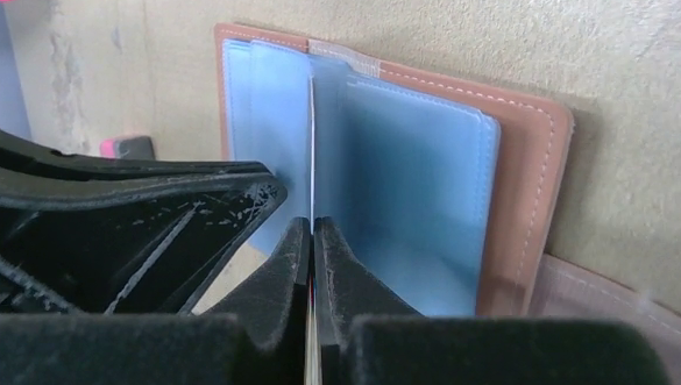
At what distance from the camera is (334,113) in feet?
0.560

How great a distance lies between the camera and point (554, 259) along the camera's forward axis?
0.450 feet

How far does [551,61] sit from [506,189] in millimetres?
35

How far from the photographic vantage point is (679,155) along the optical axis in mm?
110

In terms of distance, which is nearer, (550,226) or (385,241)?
(550,226)

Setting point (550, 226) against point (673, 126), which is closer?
point (673, 126)

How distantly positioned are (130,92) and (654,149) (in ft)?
0.995

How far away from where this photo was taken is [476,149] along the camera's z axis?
13.2 centimetres

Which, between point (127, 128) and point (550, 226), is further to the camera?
point (127, 128)

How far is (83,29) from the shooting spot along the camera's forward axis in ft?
1.196

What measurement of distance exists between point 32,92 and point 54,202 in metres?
0.481

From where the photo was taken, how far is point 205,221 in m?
0.182

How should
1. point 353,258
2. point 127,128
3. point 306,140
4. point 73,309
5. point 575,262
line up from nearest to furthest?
1. point 353,258
2. point 575,262
3. point 73,309
4. point 306,140
5. point 127,128

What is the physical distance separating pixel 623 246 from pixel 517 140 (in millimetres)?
35

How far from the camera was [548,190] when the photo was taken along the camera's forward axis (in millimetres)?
132

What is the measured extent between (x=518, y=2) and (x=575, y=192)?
49 millimetres

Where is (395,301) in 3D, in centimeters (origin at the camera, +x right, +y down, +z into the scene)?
(0.9, 1.9, 8.7)

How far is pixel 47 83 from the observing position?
0.483 m

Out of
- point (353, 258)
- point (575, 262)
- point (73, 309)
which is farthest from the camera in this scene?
point (73, 309)

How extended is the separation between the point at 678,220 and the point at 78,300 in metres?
0.170

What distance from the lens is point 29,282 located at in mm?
149

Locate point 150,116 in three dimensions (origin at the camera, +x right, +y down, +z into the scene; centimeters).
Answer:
(-12.0, -4.8, 31.2)

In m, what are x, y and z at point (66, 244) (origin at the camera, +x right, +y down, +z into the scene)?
(-0.088, 0.017, 0.159)
